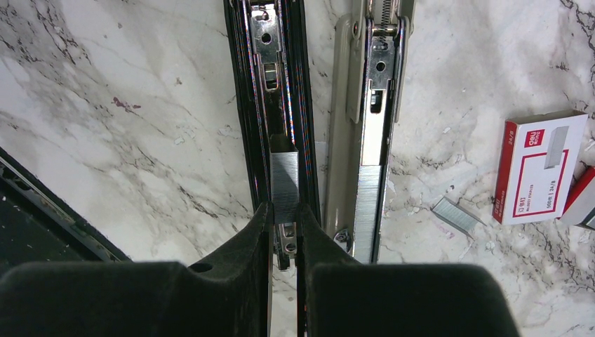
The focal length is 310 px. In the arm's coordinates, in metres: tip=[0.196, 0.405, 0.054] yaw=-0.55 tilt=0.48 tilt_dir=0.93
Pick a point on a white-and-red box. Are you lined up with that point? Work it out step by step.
White-and-red box: at (542, 136)
Going straight down, the gripper lands at: (287, 176)
Offset right in the image: about 0.144 m
Offset up in the image: about 0.025 m
Image right, in the arm's axes = (cos(yaw), sin(yaw)) = (cos(-0.55), sin(-0.55)) = (0.853, -0.523)
Image up, in the arm's axes = (-sin(yaw), cos(yaw)) = (0.523, 0.853)
Move = offset right * image right + offset up * image up = 0.144 * (0.853, -0.523) + 0.025 * (0.523, 0.853) = (0.136, -0.054) m
Target = tip + move = (0.196, 0.405) + (0.136, -0.054) = (0.332, 0.351) m
Distance to move = sqrt(0.136^2 + (-0.054)^2) = 0.146 m
Lined up (within 0.02 m)? 0.146 >= 0.02, so no
